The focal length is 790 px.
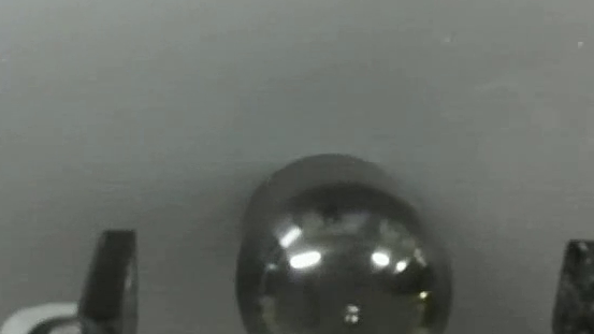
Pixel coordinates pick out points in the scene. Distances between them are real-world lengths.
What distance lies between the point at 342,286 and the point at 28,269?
4.01 inches

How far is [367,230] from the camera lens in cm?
18.6

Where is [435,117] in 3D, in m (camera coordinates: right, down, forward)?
(0.038, -0.014, 0.224)

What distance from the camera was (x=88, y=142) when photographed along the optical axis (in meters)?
0.222

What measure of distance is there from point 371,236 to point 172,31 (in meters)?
0.081

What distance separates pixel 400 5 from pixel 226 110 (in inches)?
2.16

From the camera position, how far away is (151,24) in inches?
8.50

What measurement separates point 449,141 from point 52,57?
0.373ft

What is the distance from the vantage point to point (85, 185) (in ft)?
0.736

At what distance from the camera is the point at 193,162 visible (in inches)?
8.82

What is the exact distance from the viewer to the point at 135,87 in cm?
21.9

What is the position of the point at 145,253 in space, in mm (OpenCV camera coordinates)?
(-45, 26, 229)

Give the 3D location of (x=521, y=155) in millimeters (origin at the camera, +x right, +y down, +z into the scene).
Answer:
(61, -3, 226)

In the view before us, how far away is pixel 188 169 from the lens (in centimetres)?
22.4

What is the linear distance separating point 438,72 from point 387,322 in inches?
2.91

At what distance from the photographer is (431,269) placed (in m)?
0.188

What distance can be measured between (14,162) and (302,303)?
0.322 feet

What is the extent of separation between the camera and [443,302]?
0.626ft
